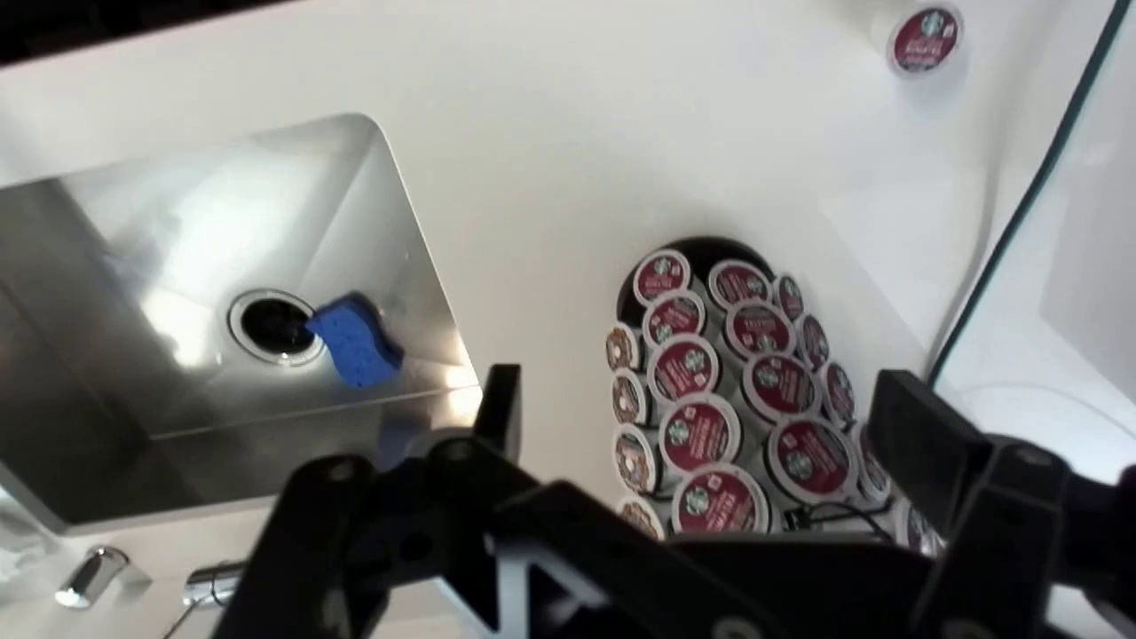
- What's the grasp width for the drain?
- 110 mm.
- camera to the drain distance pls
- 811 mm.
